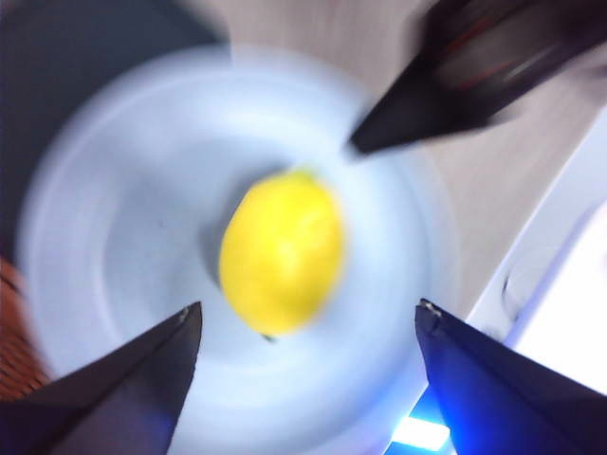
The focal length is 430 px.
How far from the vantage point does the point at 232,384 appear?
0.847ft

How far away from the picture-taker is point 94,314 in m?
0.236

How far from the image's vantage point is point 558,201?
1.270ft

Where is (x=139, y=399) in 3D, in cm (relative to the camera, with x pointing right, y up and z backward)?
(-3.5, -3.5, -8.9)

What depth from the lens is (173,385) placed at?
0.105 meters

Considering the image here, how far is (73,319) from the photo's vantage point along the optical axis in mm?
232

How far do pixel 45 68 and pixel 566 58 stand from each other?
34.3 centimetres

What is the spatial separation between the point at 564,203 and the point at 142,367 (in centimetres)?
40.0

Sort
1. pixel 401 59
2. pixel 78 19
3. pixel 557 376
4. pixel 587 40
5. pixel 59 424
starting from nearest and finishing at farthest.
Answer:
pixel 59 424, pixel 557 376, pixel 587 40, pixel 78 19, pixel 401 59

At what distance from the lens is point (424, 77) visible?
17.4 cm

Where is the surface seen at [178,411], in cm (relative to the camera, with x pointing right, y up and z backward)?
(-3.4, -4.7, -11.1)

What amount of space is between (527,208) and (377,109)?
0.249 meters

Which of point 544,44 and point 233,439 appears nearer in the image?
point 544,44

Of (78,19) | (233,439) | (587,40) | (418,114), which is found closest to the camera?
(587,40)

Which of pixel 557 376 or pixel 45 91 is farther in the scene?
pixel 45 91

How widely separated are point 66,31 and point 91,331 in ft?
0.793

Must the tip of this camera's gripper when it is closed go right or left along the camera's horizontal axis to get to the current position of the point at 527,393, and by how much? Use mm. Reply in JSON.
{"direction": "right", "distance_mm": 40}

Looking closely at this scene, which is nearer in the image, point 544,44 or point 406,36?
point 544,44

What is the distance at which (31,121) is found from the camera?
12.23 inches

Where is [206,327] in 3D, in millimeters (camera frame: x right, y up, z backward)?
(-63, -60, -261)

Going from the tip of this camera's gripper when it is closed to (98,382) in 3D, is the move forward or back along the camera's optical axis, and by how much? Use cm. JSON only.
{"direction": "back", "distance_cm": 4.9}

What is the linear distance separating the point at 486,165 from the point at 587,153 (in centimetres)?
10.8

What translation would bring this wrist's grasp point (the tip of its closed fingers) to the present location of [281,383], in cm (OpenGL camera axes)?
(-1.8, -6.9, -13.4)

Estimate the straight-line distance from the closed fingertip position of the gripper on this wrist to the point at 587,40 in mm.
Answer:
133

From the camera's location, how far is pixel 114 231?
10.21 inches

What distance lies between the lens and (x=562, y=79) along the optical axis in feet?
1.361

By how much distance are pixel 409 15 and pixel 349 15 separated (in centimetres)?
5.8
